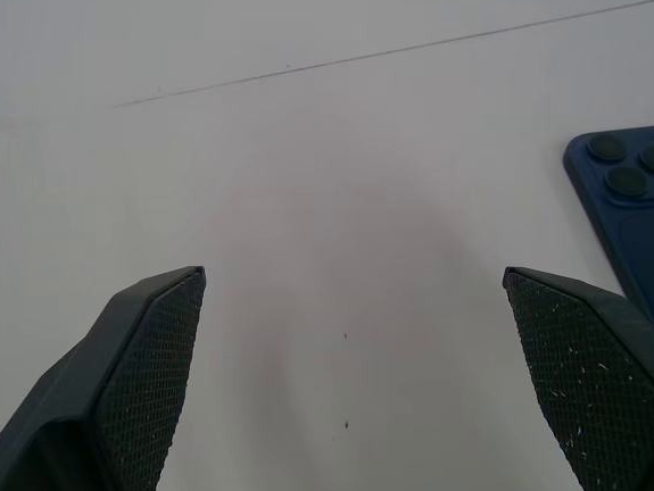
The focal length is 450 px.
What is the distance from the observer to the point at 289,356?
14.0cm

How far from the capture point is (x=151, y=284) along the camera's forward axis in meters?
0.081

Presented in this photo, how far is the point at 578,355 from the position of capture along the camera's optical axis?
7.5 centimetres

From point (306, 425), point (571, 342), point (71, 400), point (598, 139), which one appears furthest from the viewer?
point (598, 139)

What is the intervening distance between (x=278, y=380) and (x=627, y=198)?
14.0 centimetres

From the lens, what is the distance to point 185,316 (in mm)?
89

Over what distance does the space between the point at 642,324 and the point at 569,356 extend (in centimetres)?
1.4

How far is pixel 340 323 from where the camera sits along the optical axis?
0.145 metres

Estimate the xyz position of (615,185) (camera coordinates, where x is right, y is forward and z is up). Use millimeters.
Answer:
(106, 166, 22)

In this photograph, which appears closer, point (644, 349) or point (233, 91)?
point (644, 349)

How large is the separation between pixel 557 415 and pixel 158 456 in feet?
0.230

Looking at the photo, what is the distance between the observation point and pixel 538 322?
0.294 ft

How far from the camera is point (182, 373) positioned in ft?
0.283

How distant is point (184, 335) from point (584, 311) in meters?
0.072

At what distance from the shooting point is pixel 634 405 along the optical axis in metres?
0.062

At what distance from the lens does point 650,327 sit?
0.221 ft

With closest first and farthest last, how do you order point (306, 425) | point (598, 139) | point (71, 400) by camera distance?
point (71, 400) < point (306, 425) < point (598, 139)

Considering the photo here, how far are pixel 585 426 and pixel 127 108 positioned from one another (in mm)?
244

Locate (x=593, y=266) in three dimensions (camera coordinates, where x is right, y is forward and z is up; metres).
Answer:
(0.095, 0.162, -0.008)

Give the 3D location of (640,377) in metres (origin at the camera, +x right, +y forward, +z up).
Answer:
(0.042, 0.061, -0.018)

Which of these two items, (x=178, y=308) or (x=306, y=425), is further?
(x=306, y=425)

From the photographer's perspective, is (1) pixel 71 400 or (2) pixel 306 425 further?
(2) pixel 306 425
